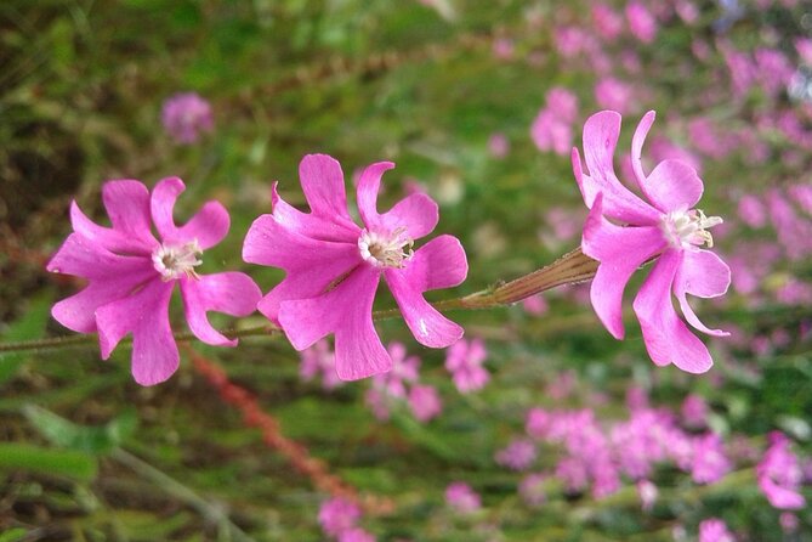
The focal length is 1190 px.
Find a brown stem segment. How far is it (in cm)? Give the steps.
Location: (282, 440)
Edges: (185, 350), (384, 513)
Apparent size = sqrt((384 - 185)^2 + (513 - 350)^2) = 257 px
Actual size ≈ 4.1 cm
Depth = focal length * actual size / apparent size = 1190 * 4.1 / 257 = 19.0 cm
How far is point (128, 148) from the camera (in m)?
0.231
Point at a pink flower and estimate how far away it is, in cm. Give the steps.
Location: (648, 242)
Edges: (605, 111), (690, 371)
Apparent size = sqrt((690 - 605)^2 + (371 - 111)^2) = 274 px
Actual size ≈ 2.4 cm
Depth = focal length * actual size / apparent size = 1190 * 2.4 / 274 = 10.4 cm
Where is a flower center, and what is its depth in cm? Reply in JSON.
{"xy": [688, 227], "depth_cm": 10.6}
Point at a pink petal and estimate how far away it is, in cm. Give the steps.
Location: (615, 261)
Edges: (602, 196), (609, 332)
Apparent size = sqrt((609 - 602)^2 + (332 - 196)^2) = 136 px
Actual size ≈ 1.1 cm
Depth = focal length * actual size / apparent size = 1190 * 1.1 / 136 = 9.6 cm
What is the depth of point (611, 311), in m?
0.098
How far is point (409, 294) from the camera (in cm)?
10.4
